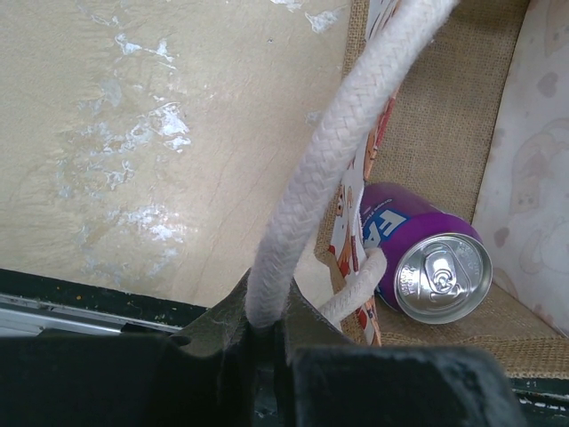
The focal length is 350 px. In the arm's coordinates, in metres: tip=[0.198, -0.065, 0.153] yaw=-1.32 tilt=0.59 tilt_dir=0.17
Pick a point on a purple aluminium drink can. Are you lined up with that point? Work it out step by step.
Purple aluminium drink can: at (437, 279)
Going straight down, the gripper lands at: (268, 204)
Error right in the picture ≈ 0.089 m
Error up in the picture ≈ -0.017 m
Picture right, in the arm's axes = (cos(yaw), sin(yaw)) = (cos(-1.32), sin(-1.32)) = (0.248, -0.969)
Picture up, in the arm's axes = (-sin(yaw), cos(yaw)) = (0.969, 0.248)
Move = error right × picture right + error up × picture up = 0.089 × (0.248, -0.969) + (-0.017) × (0.969, 0.248) = (0.006, -0.090) m
Goal = tip + move = (0.198, -0.065) + (0.006, -0.090) = (0.204, -0.155) m
Distance to move = √(0.006² + (-0.090)²) = 0.090 m
Lined up (within 0.02 m)? 0.090 ≥ 0.02, so no
